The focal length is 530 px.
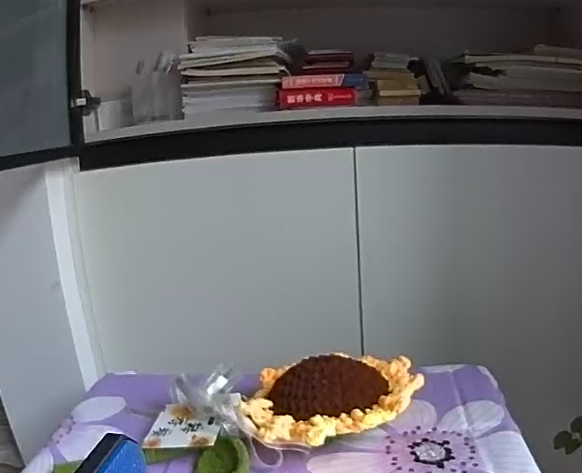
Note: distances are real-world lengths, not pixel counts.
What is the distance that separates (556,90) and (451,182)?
1.083 ft

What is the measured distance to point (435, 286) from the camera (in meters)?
0.920

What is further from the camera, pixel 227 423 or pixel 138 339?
pixel 138 339

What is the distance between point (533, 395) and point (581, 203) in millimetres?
406

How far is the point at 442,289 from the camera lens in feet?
3.016

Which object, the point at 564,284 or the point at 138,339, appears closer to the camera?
the point at 564,284

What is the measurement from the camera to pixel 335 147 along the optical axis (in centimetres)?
89.3

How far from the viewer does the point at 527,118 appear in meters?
0.866

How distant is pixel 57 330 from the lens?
0.928m

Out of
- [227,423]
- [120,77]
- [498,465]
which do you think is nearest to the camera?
[498,465]

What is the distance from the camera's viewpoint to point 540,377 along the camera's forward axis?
3.101 feet

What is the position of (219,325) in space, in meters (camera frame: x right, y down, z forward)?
(-0.135, 0.162, 0.965)

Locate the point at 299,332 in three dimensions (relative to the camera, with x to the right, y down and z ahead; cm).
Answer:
(1.4, 17.6, 95.6)

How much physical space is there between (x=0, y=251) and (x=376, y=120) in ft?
2.435

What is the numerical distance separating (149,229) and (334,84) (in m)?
0.415

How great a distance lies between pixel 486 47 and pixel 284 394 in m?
0.950

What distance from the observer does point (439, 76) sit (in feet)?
3.374

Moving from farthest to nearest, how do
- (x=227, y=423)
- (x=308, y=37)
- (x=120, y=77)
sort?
(x=308, y=37) > (x=120, y=77) > (x=227, y=423)

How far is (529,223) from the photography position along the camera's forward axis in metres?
0.881

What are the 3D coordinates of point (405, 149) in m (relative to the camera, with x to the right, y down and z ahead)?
(0.191, -0.150, 0.874)

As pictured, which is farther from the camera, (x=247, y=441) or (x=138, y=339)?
(x=138, y=339)

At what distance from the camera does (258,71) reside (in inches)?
36.36

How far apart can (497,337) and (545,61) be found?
562 mm
